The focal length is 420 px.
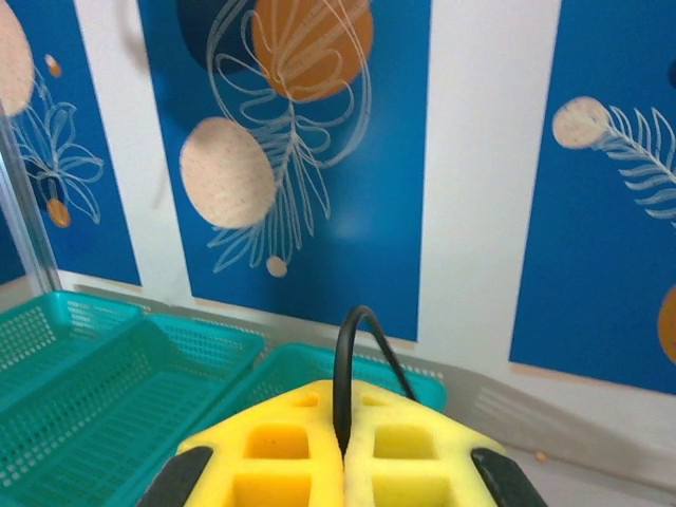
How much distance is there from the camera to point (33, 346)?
808 mm

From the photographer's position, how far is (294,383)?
641 millimetres

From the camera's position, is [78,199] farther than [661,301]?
Yes

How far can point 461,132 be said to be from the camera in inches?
18.60

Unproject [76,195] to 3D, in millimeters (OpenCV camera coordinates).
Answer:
(-495, -110, 786)

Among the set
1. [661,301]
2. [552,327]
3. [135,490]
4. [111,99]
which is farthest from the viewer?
[111,99]

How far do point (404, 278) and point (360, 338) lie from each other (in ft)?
0.431

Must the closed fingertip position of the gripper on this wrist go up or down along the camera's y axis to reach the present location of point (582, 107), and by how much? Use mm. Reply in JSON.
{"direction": "up", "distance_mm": 182}

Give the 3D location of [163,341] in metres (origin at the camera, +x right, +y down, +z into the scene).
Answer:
(-0.308, 0.157, 0.737)

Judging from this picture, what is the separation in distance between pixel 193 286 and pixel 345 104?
434 mm

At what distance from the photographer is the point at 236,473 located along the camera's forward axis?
0.059 metres

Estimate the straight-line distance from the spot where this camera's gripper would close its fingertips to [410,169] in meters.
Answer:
0.450

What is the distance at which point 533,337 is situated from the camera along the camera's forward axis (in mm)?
528

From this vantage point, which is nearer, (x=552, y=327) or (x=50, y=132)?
(x=552, y=327)

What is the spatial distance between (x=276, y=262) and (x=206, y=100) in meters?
0.258

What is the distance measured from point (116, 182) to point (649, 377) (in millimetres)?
843

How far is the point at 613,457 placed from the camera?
545 mm

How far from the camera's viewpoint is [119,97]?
0.654 metres

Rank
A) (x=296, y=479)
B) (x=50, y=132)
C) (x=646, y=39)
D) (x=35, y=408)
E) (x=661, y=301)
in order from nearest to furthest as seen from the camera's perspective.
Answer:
(x=296, y=479)
(x=646, y=39)
(x=661, y=301)
(x=35, y=408)
(x=50, y=132)

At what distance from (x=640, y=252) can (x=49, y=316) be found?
1002mm

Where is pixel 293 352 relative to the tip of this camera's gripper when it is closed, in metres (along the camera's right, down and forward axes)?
(-0.066, 0.117, 0.539)

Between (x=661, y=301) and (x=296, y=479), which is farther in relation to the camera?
(x=661, y=301)

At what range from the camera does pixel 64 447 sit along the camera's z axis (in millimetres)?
595

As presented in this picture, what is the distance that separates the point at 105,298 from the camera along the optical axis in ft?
2.857

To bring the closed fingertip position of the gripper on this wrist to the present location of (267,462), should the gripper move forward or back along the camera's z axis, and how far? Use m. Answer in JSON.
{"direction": "back", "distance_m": 0.033}

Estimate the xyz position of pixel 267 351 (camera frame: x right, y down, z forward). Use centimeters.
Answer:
(-11.9, 17.1, 72.5)

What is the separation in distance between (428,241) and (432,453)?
483 mm
